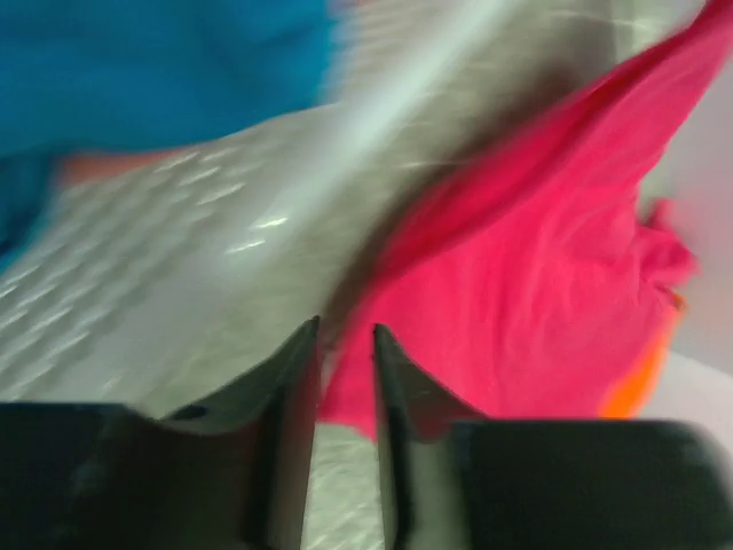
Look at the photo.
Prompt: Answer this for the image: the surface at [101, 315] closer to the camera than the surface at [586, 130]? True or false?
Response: true

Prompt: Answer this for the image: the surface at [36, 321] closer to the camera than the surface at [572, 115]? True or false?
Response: true

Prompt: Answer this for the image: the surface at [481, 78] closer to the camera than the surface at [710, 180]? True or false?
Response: true

